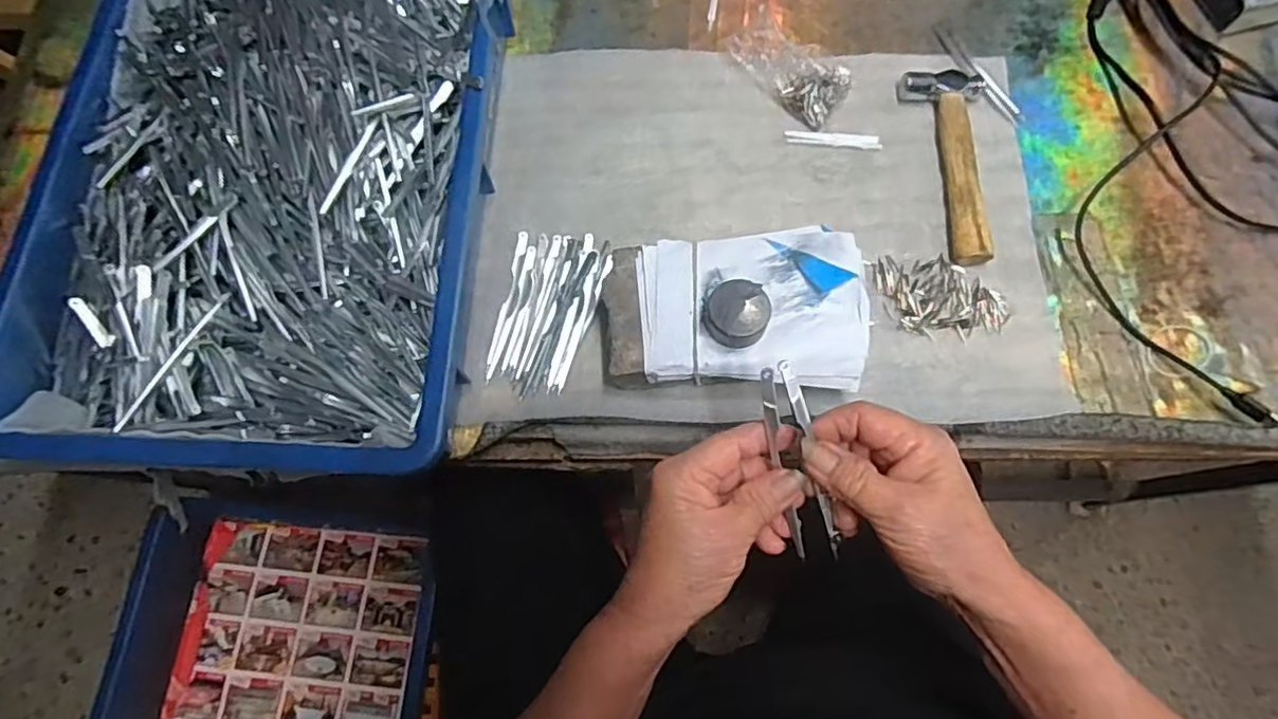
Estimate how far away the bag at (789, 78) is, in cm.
49.7
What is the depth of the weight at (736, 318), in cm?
40.1
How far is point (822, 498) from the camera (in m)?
0.326
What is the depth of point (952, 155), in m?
0.465
